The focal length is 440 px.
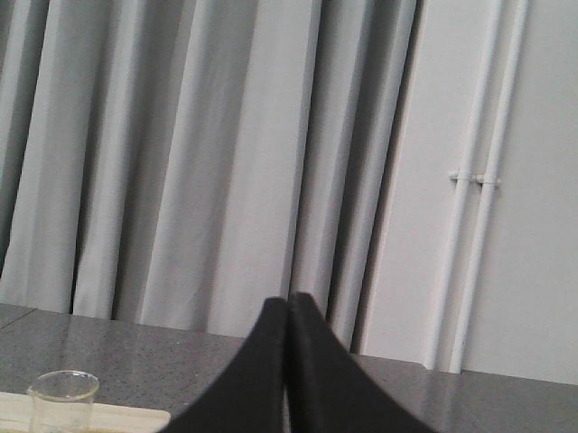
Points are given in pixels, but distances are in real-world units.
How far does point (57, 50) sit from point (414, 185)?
63.8cm

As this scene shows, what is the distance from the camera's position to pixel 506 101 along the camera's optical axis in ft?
2.458

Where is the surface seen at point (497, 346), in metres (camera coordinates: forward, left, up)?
(0.814, -0.373, -0.255)

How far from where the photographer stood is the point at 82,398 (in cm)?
34.7

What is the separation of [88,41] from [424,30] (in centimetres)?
57.3

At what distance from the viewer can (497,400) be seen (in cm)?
69.0

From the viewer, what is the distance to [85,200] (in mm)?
779

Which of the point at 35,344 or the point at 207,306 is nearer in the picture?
the point at 35,344

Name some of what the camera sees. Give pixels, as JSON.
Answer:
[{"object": "beaker", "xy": [62, 399]}]

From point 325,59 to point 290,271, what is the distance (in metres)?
0.378

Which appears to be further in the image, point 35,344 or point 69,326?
point 69,326

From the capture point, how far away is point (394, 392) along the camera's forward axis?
654 millimetres

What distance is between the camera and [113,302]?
77.9 cm

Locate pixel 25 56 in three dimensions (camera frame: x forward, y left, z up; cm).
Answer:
(73.0, 43.6, 24.7)

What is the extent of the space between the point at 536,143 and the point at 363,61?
1.084 ft

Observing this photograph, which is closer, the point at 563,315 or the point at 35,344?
the point at 35,344

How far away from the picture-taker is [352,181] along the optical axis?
2.651ft

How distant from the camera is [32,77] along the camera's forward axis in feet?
2.435
